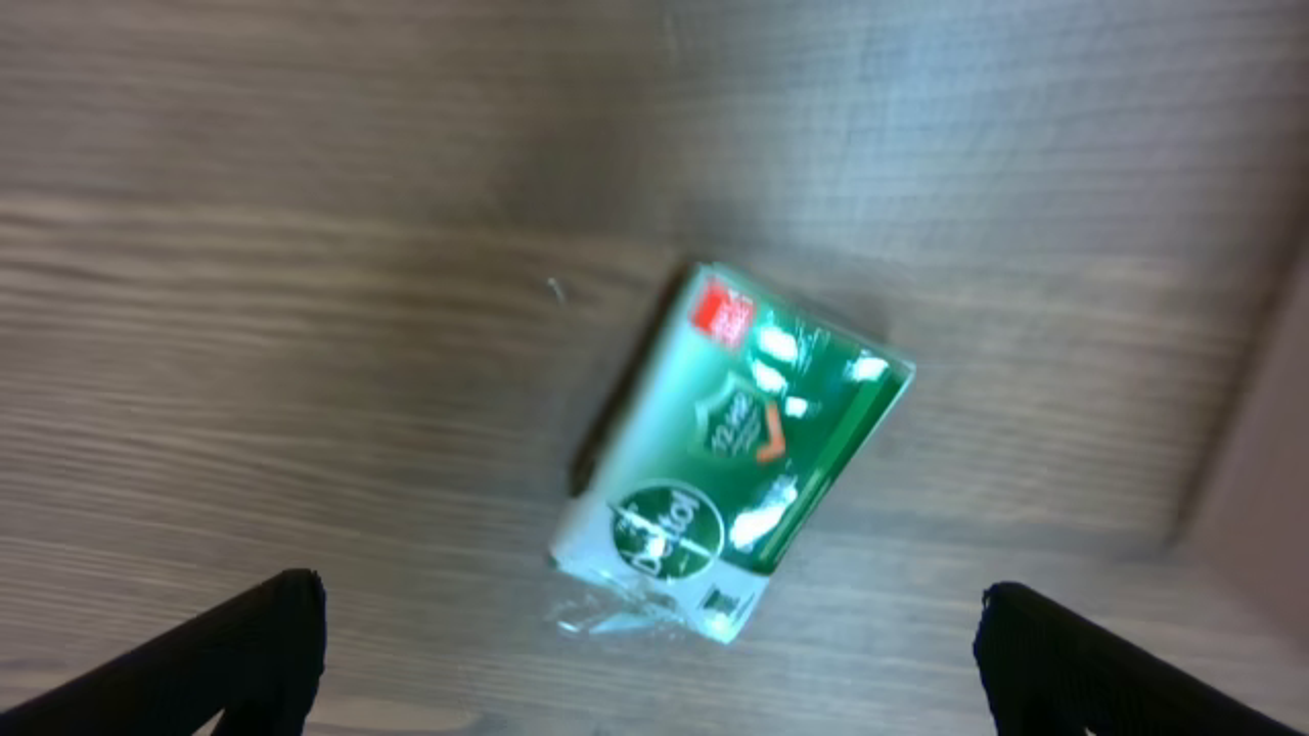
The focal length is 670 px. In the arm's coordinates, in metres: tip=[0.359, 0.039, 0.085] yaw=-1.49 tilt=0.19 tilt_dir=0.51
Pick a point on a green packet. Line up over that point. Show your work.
Green packet: at (761, 397)
Spot straight below the gripper: (674, 439)
Gap right in the image ≈ 0.019 m
Gap up in the image ≈ 0.011 m
Image right, in the arm's axes = (cos(yaw), sin(yaw)) = (cos(-1.49), sin(-1.49)) = (0.081, -0.997)
Image up, in the arm's axes = (-sin(yaw), cos(yaw)) = (0.997, 0.081)
Move = gap right × image right + gap up × image up = 0.019 × (0.081, -0.997) + 0.011 × (0.997, 0.081) = (0.013, -0.018) m
Goal = tip + move = (0.359, 0.039) + (0.013, -0.018) = (0.372, 0.021) m
Distance to move = √(0.013² + (-0.018)²) = 0.022 m
Lined up already (within 0.02 m)? 0.022 ≥ 0.02, so no
